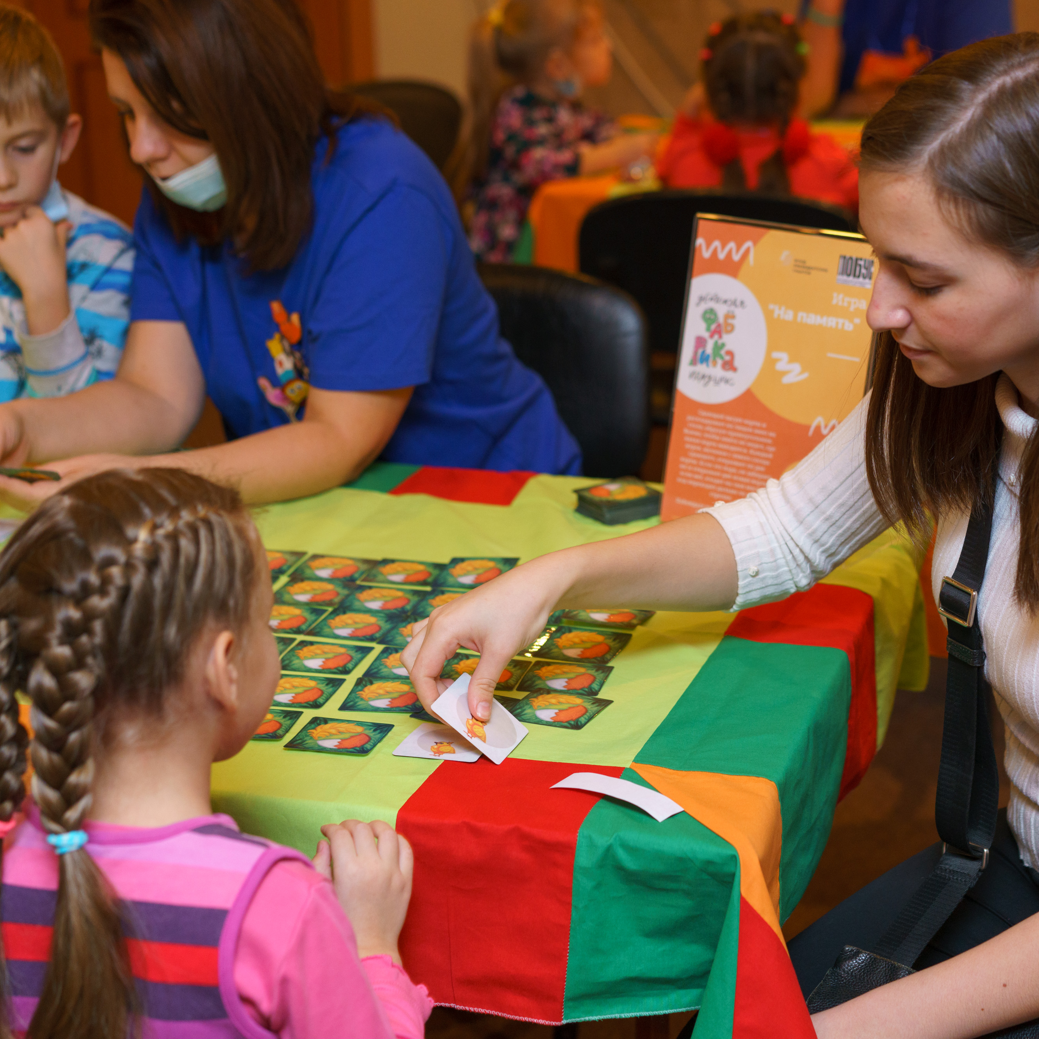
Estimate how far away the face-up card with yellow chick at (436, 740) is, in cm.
100.2
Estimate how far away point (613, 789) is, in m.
0.922
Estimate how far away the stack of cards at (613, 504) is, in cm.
145.7
